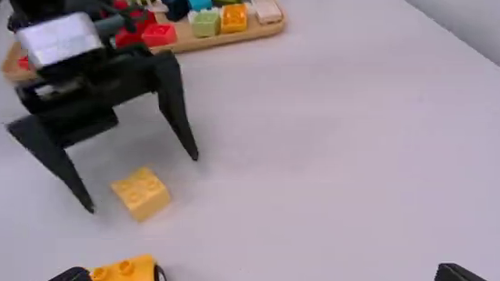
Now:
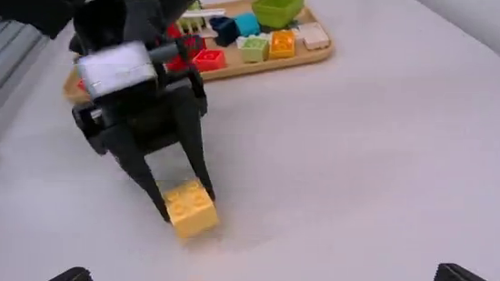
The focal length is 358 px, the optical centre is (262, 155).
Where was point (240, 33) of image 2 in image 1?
[191, 7]
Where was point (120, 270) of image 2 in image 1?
[68, 249]
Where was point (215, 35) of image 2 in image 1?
[166, 9]
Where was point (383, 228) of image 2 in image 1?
[330, 195]
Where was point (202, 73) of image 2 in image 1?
[151, 48]
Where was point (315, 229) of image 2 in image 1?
[265, 198]
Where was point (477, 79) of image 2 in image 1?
[422, 51]
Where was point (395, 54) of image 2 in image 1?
[345, 27]
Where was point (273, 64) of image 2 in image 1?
[225, 38]
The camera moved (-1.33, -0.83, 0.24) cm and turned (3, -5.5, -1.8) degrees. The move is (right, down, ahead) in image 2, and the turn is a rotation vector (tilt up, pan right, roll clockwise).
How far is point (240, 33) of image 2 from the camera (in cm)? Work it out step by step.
In image 1: (191, 7)
Lens distortion: small
With the camera's turn undone = (191, 7) rotated by (-3, 5.5, 1.8) degrees = (231, 29)
Disparity in x = 231 - 240 = -9 px, too small to triangulate
Depth by eye ≈ 54.3 cm
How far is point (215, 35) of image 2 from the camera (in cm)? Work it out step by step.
In image 1: (166, 9)
Lens distortion: small
With the camera's turn undone = (166, 9) rotated by (-3, 5.5, 1.8) degrees = (208, 31)
Disparity in x = 208 - 215 = -7 px, too small to triangulate
Depth by eye ≈ 55.6 cm
